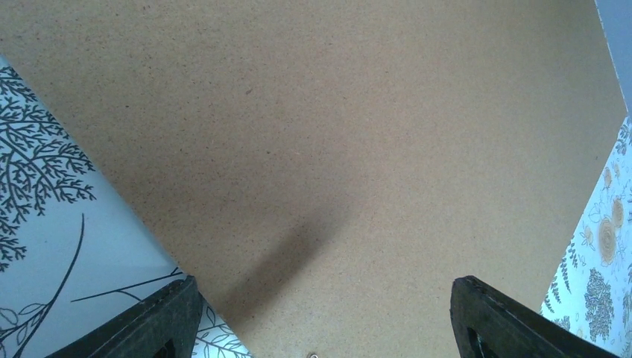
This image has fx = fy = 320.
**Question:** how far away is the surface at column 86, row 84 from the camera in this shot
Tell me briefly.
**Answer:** The camera sees the surface at column 86, row 84 at a depth of 3.4 in.

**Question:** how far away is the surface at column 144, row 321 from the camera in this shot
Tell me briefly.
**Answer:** The camera sees the surface at column 144, row 321 at a depth of 2.7 in.

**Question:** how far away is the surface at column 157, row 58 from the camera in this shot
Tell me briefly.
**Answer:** The camera sees the surface at column 157, row 58 at a depth of 3.8 in.

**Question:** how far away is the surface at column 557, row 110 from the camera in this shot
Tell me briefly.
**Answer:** The camera sees the surface at column 557, row 110 at a depth of 9.7 in.

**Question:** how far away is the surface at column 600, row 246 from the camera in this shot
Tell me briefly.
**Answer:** The camera sees the surface at column 600, row 246 at a depth of 10.9 in.

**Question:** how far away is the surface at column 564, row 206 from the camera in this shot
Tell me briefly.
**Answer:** The camera sees the surface at column 564, row 206 at a depth of 9.5 in.

